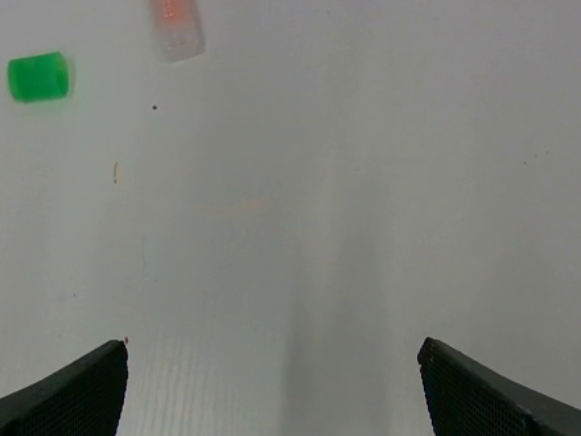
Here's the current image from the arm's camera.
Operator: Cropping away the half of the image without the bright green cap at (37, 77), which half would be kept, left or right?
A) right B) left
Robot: B
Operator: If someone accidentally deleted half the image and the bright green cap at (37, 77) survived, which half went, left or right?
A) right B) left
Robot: A
